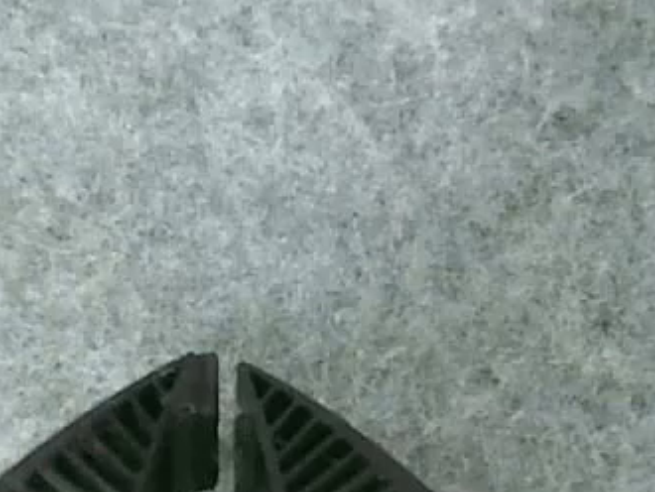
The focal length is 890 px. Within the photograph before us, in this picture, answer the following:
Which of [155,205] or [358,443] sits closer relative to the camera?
[358,443]

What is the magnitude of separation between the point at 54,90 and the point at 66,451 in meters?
0.062

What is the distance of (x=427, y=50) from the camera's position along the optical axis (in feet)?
0.477

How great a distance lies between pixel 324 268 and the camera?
141 mm

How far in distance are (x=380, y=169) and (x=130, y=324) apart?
46mm

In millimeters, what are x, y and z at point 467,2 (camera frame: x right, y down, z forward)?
(23, -40, 147)

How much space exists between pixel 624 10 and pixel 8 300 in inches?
4.29

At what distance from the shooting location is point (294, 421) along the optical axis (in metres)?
0.118

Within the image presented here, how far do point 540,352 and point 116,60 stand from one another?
81 millimetres

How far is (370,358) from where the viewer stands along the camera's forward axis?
0.140m

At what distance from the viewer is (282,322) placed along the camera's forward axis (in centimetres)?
13.9

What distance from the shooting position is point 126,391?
116 mm

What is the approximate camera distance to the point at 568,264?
0.144 meters

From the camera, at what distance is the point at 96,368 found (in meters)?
0.136

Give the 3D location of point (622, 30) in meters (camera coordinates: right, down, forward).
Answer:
(0.048, -0.035, 0.148)

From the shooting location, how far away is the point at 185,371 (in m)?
0.121

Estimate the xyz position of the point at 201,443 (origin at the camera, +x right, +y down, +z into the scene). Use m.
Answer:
(-0.016, 0.026, 0.116)

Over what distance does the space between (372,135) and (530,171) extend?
1.02 inches

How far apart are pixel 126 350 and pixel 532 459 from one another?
2.56 inches

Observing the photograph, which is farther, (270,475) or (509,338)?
(509,338)

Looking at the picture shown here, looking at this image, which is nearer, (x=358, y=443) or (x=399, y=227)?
(x=358, y=443)
